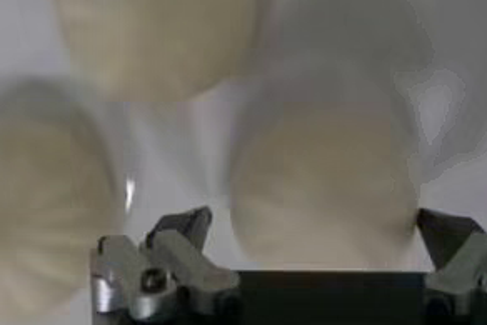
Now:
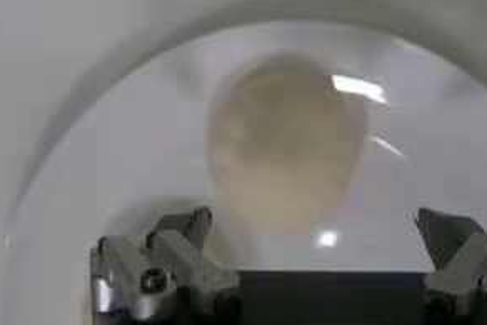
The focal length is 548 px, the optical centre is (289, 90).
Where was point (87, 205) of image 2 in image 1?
out of view
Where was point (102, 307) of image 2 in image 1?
on the gripper
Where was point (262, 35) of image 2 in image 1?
out of view
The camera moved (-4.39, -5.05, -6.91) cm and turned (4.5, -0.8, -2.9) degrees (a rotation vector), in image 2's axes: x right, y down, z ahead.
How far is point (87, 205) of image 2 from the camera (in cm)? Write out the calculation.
Same point in image 1: out of view, so can't triangulate
Estimated depth ≈ 28.9 cm
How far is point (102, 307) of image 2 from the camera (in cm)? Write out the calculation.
Same point in image 1: it moves with the camera, so can't triangulate
Estimated depth ≈ 16.2 cm
